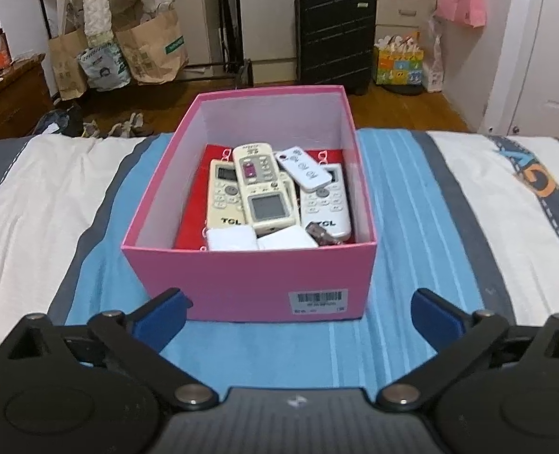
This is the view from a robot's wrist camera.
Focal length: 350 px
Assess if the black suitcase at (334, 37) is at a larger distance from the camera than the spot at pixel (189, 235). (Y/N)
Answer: Y
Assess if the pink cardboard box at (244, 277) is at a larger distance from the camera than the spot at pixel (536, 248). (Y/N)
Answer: N
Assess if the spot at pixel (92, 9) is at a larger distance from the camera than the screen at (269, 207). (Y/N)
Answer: Y
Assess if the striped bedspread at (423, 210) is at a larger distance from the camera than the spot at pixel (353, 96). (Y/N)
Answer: N
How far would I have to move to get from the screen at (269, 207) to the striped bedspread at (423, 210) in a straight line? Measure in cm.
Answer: Best guess: 20.0 cm.
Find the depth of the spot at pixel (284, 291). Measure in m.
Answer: I'd say 0.293 m.
